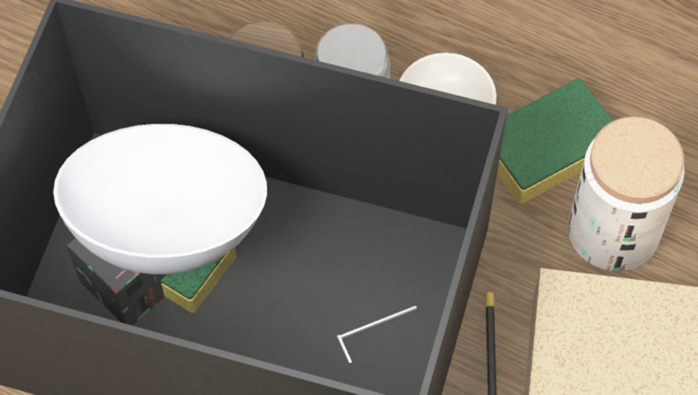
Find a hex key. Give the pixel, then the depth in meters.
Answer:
(366, 327), 1.422 meters

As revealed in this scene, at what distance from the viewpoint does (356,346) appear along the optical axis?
1.417m

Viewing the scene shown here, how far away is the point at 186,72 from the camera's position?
1.363m

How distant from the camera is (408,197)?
4.745 feet

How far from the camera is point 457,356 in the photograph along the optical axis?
141.6 cm

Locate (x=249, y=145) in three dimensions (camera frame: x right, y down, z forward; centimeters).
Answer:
(-8.8, -4.6, 144.6)

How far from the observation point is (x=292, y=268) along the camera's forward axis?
1.451 m

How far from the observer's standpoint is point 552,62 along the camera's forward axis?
1.551 m

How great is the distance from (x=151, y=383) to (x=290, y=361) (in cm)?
16.5

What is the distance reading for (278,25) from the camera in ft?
4.664

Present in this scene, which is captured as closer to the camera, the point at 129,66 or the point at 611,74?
the point at 129,66

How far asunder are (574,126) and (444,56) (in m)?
0.142

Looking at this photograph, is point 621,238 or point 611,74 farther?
point 611,74

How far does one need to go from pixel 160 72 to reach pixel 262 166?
15.0 cm

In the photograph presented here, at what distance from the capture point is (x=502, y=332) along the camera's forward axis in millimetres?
1426

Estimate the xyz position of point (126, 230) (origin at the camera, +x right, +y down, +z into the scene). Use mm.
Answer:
(-185, 27, 1359)

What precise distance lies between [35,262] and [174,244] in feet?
0.534

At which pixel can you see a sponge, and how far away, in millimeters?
[549, 140], 1473 millimeters

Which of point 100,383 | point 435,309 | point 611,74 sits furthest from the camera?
point 611,74
